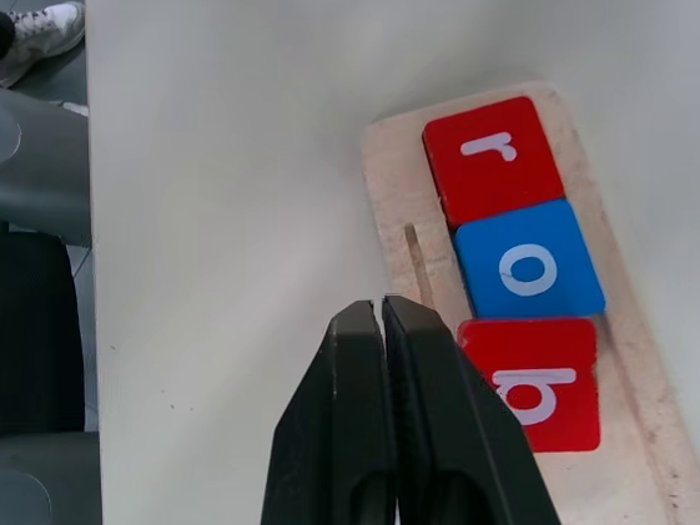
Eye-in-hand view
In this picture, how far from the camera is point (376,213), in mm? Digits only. 141
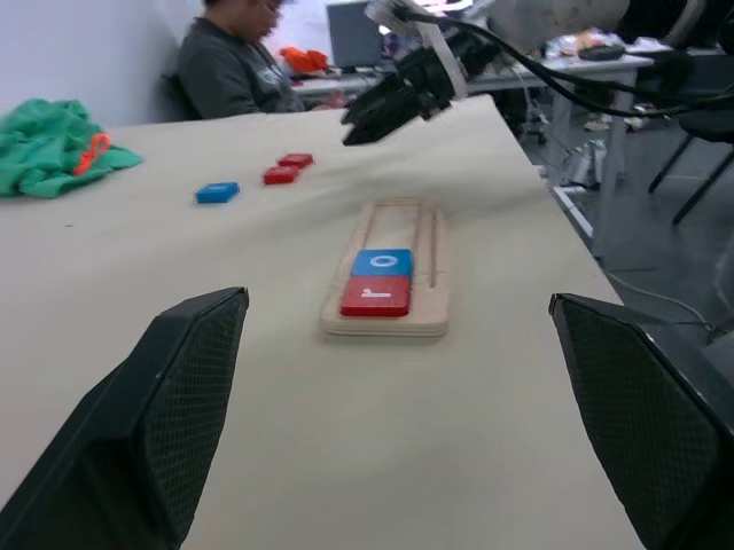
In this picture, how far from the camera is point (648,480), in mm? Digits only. 67
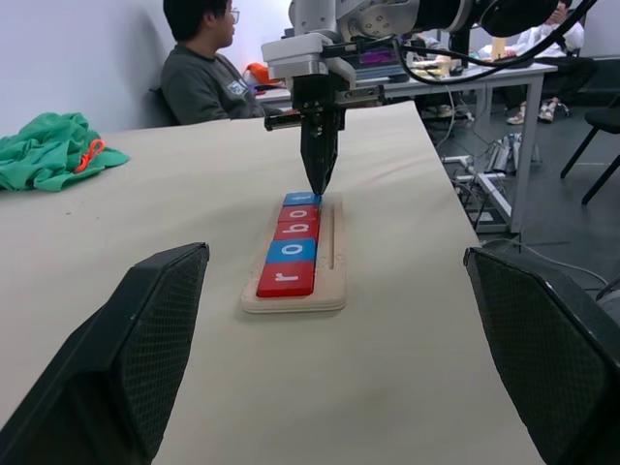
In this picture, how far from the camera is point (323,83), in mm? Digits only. 287
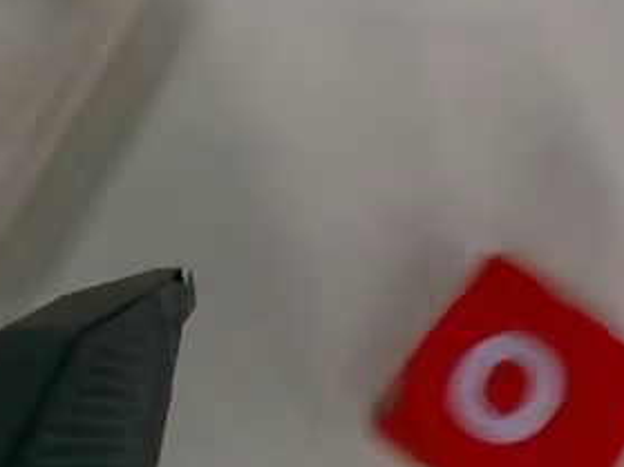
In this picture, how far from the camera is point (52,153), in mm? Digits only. 165
